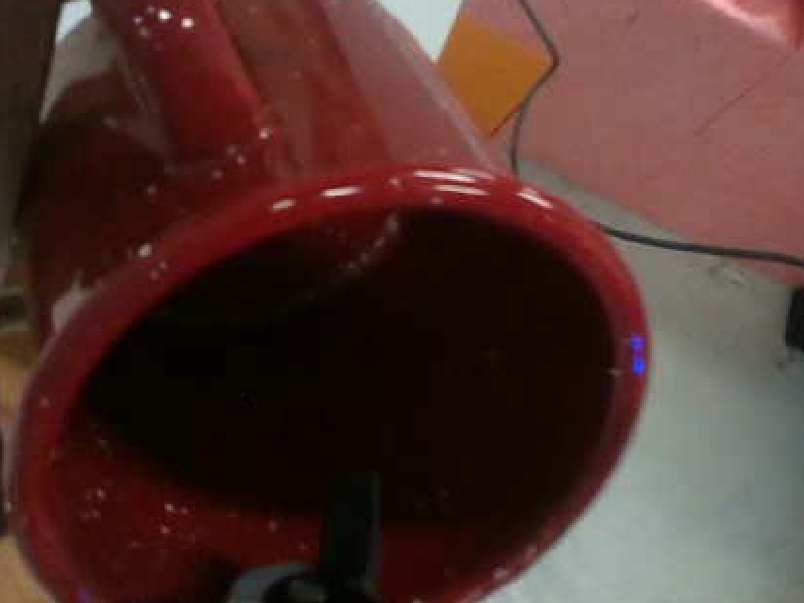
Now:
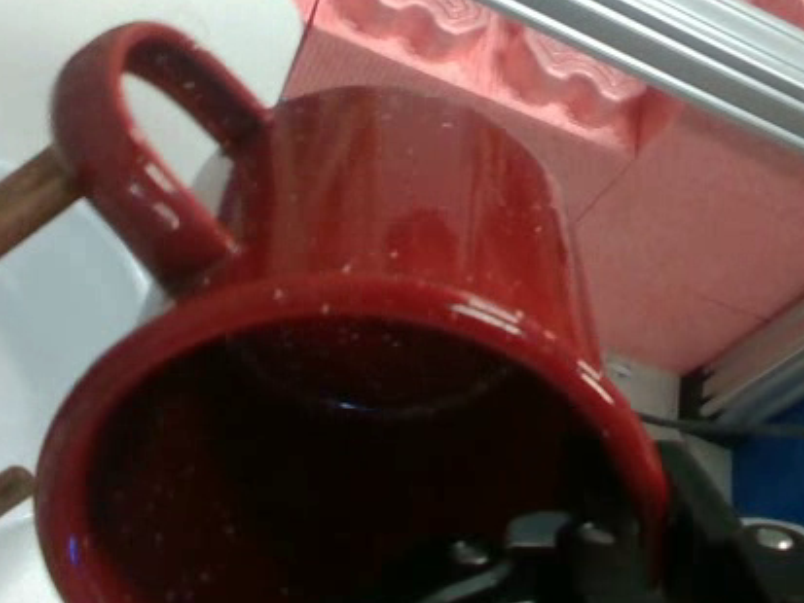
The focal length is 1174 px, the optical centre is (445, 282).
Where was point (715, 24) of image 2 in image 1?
out of view
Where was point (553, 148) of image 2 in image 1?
[711, 34]
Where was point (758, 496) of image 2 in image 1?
out of view
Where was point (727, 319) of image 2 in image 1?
out of view
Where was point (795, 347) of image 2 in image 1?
out of view
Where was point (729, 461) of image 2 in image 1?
out of view
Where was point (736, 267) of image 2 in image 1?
out of view
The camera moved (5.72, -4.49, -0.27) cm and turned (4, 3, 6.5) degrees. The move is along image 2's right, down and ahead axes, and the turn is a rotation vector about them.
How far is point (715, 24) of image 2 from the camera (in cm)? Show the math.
Same point in image 1: out of view, so can't triangulate
Depth by eye ~ 85.6 cm
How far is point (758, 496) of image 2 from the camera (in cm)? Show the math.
Same point in image 1: out of view, so can't triangulate
Depth by eye ~ 125.5 cm
